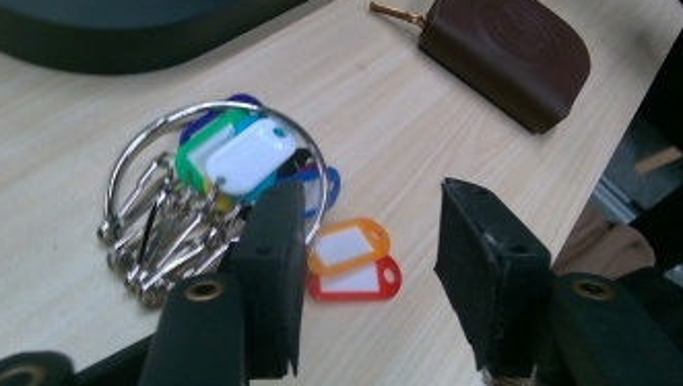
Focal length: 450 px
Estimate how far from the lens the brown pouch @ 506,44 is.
About 268 mm from the camera.
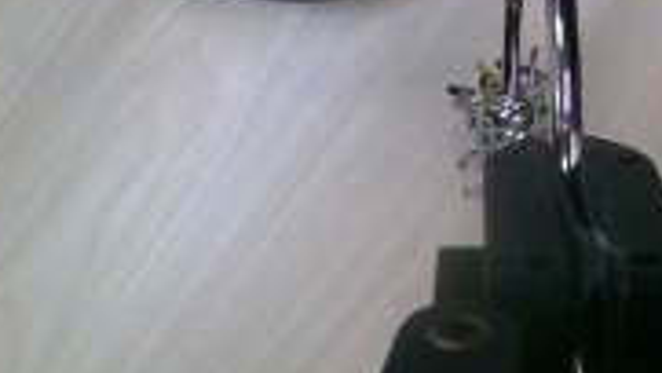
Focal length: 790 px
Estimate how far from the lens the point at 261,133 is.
About 307 mm from the camera.
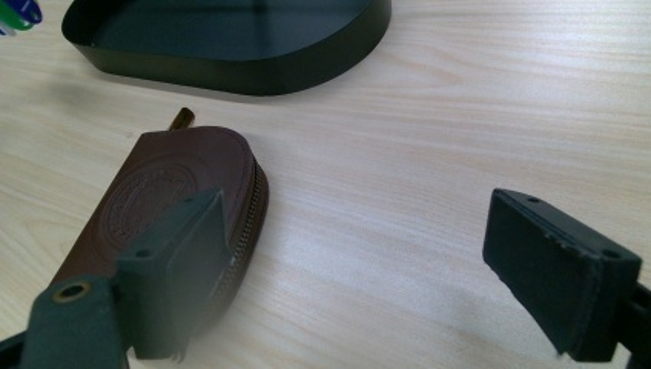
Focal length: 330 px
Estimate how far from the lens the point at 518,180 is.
About 153 mm from the camera.
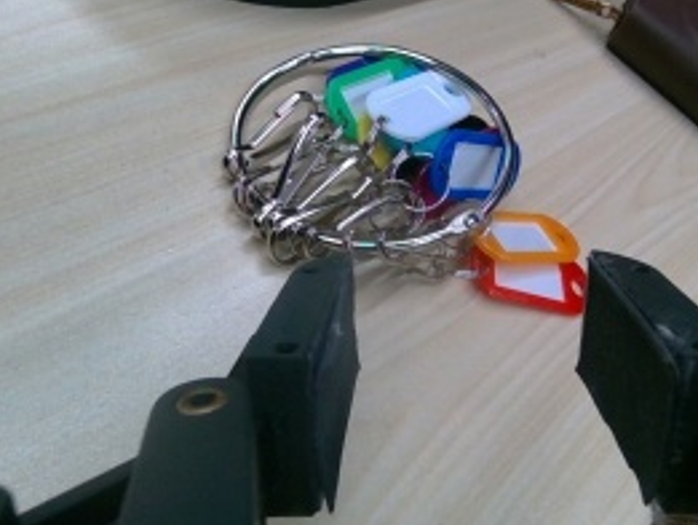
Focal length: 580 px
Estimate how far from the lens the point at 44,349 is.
About 135 mm from the camera.
